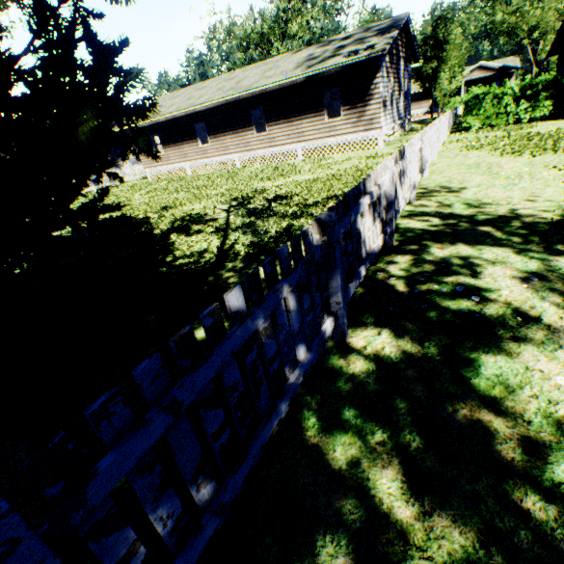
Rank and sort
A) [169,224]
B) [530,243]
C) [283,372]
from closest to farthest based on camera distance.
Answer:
1. [283,372]
2. [530,243]
3. [169,224]

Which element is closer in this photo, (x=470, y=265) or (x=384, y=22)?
(x=470, y=265)

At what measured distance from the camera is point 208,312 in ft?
5.19

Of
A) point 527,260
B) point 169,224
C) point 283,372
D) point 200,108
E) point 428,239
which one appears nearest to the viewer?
point 283,372

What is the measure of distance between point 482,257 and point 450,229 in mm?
1227

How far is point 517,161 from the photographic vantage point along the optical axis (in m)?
9.07

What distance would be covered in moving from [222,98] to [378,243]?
18.5 metres

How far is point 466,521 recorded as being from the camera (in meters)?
1.85

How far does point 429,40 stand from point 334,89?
13.2 meters

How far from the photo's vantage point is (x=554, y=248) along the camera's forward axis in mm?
4382

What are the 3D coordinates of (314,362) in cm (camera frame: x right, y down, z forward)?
(30, 75, 290)

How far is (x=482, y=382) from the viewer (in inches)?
105

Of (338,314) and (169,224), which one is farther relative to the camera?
(169,224)

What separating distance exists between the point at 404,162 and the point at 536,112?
14.2 meters

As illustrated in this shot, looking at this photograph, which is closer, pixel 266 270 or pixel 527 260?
pixel 266 270

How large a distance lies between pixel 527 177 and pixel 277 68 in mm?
17117

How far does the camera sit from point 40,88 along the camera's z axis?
4.84 feet

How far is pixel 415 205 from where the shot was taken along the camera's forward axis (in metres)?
7.14

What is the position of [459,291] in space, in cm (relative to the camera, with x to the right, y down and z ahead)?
(217, 11, 386)

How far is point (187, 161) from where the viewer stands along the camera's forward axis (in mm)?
23937

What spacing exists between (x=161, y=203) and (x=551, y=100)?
18.7 meters

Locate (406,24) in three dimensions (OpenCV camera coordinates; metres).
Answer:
(7.55, -15.74, 18.67)

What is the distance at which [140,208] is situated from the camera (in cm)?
1395
